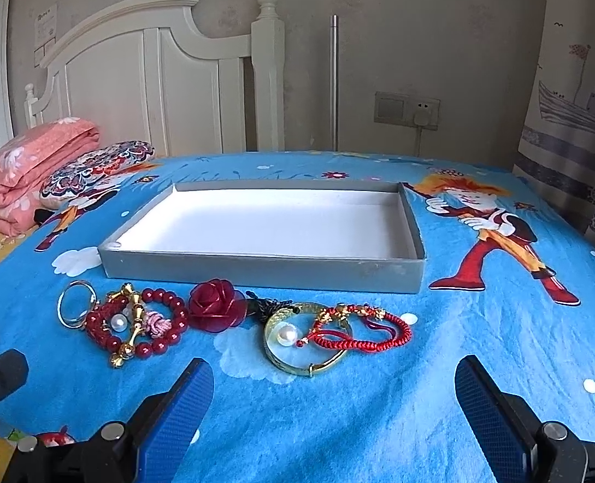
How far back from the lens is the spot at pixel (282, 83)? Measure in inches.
Roughly 36.0 in.
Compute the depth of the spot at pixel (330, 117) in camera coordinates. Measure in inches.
Depth: 33.2 in.
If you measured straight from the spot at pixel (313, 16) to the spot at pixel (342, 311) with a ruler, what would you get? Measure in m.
Roughly 0.899 m in a straight line.
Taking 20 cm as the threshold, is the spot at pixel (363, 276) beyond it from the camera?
Yes
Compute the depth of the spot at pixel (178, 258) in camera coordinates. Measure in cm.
Roughly 26.8 cm.
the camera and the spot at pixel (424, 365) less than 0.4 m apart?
Yes
